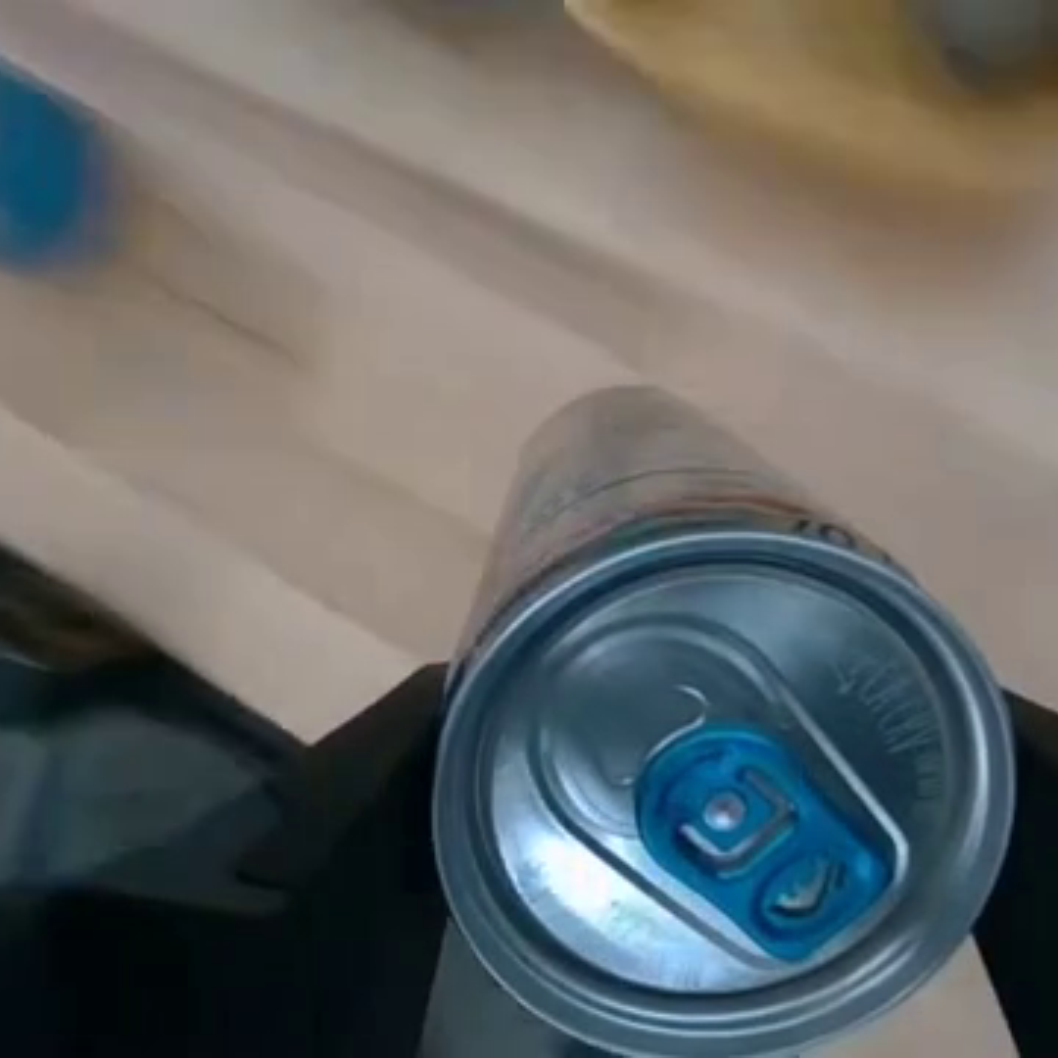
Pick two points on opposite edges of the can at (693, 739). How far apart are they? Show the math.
Physical span ~ 5.1 cm
Edge pixels: (457, 661), (1004, 843)
Apparent span = sqrt((1004 - 457)**2 + (843 - 661)**2) = 576 px
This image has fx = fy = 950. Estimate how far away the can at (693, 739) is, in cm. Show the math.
Distance from the camera = focal length * physical span / apparent span = 950 * 5.1 / 576 = 8.4 cm
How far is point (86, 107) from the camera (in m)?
0.326
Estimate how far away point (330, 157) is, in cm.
30.4
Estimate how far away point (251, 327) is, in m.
0.314
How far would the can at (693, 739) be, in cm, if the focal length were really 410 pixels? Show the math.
Distance from the camera = focal length * physical span / apparent span = 410 * 5.1 / 576 = 3.6 cm
